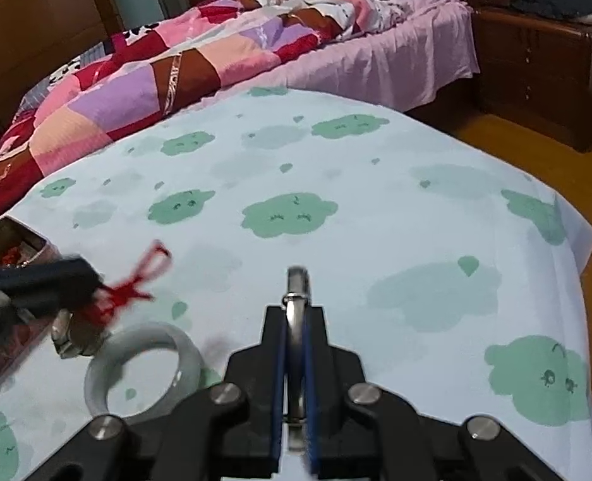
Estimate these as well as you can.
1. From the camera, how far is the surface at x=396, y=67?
1.169 meters
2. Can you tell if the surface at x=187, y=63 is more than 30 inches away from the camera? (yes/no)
yes
